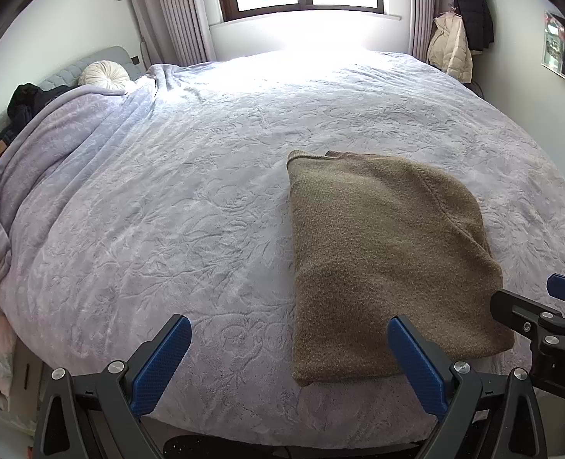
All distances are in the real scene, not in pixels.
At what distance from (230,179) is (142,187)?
21.3 cm

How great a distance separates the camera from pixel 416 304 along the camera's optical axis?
0.172 m

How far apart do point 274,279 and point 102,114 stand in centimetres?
107.6

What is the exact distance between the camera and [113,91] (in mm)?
892

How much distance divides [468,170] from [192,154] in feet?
1.897

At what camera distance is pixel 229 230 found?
0.321 meters

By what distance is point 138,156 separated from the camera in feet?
1.872

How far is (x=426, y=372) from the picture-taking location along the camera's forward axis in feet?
0.210

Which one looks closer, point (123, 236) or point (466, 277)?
point (466, 277)

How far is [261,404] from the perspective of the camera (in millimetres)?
185

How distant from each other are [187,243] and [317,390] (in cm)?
24.7

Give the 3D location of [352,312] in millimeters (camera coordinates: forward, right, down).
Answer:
(172, 54, 63)

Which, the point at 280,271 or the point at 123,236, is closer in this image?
the point at 280,271

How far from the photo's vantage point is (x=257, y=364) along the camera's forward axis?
0.203m

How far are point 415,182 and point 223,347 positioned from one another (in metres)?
0.280

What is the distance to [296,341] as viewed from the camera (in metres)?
0.178

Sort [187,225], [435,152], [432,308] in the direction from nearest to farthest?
[432,308], [187,225], [435,152]

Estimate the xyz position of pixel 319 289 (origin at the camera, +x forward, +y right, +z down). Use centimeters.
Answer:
(18.7, 3.0, 4.8)

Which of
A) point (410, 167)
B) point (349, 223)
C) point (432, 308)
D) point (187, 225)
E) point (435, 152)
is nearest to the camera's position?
point (432, 308)

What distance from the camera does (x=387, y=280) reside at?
0.186 metres

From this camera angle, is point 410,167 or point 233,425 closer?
point 233,425

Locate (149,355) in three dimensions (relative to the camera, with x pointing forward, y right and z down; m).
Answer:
(0.070, -0.050, 0.045)

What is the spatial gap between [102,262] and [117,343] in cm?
15.7
